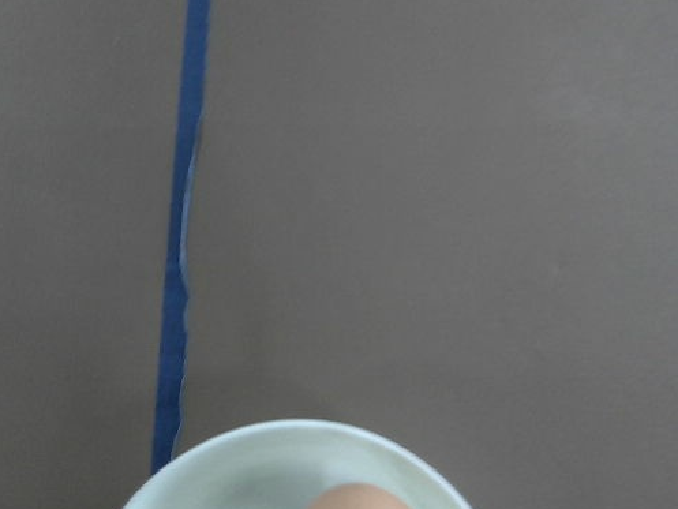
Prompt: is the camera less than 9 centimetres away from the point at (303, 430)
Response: No.

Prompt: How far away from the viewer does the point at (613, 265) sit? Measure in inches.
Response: 9.5 inches.

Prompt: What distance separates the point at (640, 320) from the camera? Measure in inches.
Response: 9.3 inches.

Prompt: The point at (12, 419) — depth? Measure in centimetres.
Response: 22.1 centimetres.

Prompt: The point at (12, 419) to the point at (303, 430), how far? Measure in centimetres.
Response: 11.4 centimetres.

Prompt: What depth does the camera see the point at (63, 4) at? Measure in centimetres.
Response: 26.2 centimetres.

